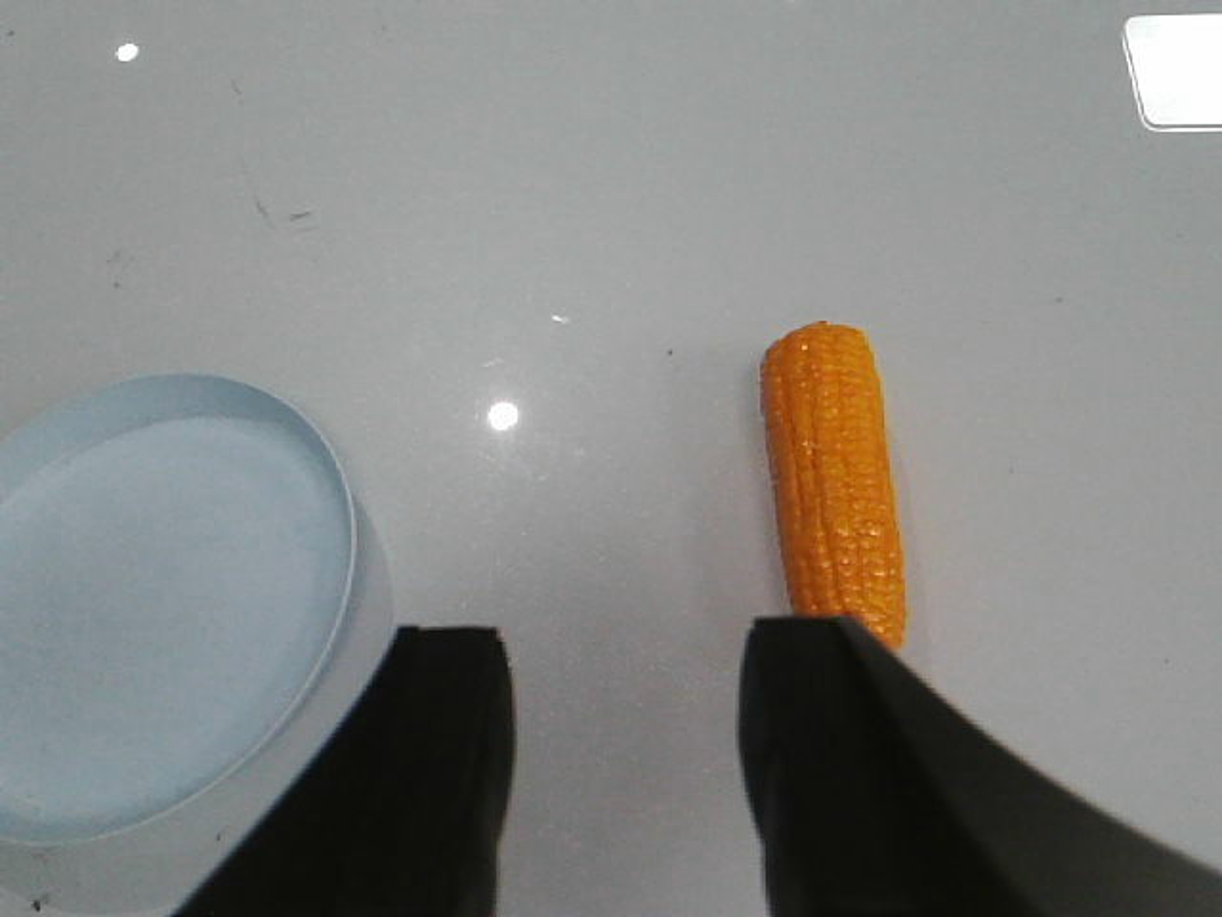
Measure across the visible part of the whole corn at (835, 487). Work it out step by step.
True size ≈ 3.9 cm
Edge pixels: (776, 495), (889, 481)
Apparent size = √((889 - 776)² + (495 - 481)²) = 114 px
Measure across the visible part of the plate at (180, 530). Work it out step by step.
True size ≈ 17.8 cm
Edge pixels: (177, 377), (177, 805)
Apparent size = 805 - 377 = 428 px
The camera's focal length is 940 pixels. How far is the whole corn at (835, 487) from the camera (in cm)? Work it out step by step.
Distance = focal length · true size / apparent size = 940 · 3.9 / 114 = 32.2 cm
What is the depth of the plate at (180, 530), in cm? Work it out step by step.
Distance = focal length · true size / apparent size = 940 · 17.8 / 428 = 39.1 cm
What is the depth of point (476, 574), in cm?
36.5
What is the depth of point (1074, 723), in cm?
31.7
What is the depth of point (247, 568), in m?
0.376
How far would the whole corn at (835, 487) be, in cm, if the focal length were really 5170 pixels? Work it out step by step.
Distance = focal length · true size / apparent size = 5170 · 3.9 / 114 = 176.9 cm
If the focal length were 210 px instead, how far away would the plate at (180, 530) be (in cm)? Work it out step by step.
Distance = focal length · true size / apparent size = 210 · 17.8 / 428 = 8.7 cm
